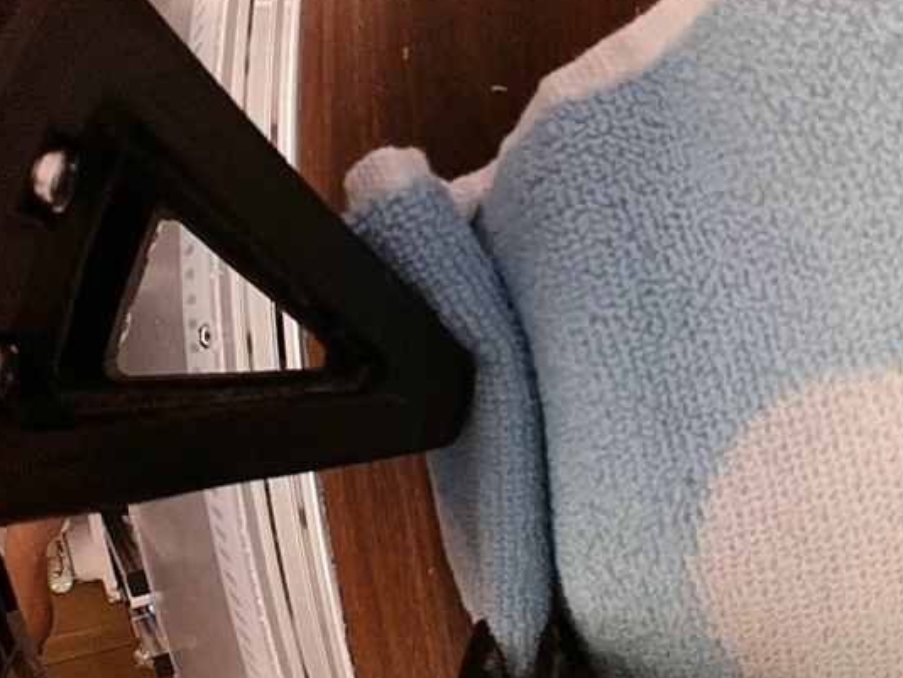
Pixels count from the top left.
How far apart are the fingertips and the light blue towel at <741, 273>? Roughly 7.4 cm.
